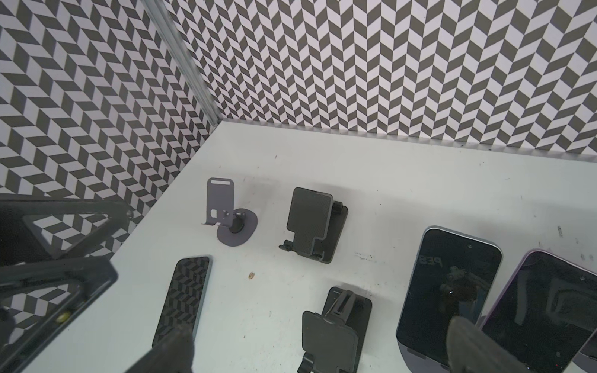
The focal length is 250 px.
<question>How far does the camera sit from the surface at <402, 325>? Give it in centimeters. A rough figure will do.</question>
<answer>The camera is 28 centimeters from the surface at <402, 325>.</answer>
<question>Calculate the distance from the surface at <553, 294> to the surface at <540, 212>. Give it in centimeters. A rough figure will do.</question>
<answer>About 25 centimeters, straight-line.</answer>
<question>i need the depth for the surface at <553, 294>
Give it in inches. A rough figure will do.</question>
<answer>I'd say 9 inches.</answer>
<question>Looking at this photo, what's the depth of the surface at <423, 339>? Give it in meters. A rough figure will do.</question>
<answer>Roughly 0.27 meters from the viewpoint.</answer>
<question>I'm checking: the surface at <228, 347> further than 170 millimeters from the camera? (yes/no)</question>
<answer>yes</answer>
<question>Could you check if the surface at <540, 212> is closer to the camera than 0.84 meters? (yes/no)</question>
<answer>yes</answer>
